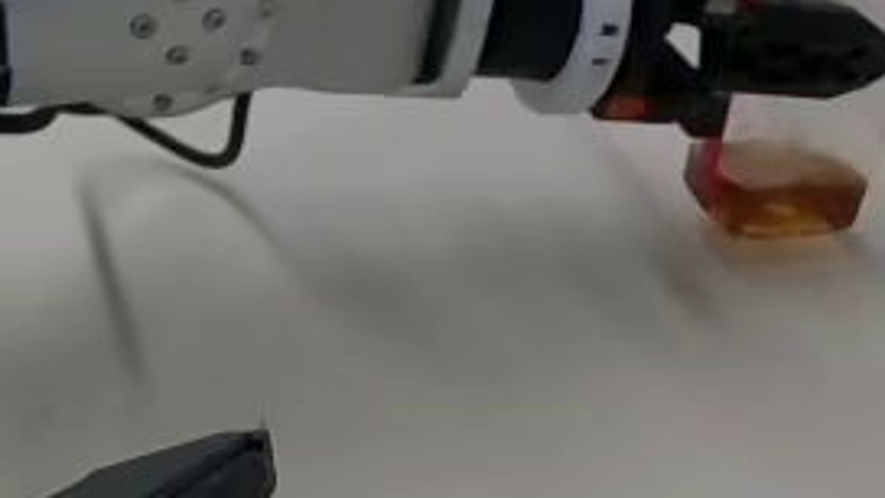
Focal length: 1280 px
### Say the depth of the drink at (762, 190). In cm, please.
Roughly 43.1 centimeters

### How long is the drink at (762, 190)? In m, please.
Roughly 0.061 meters

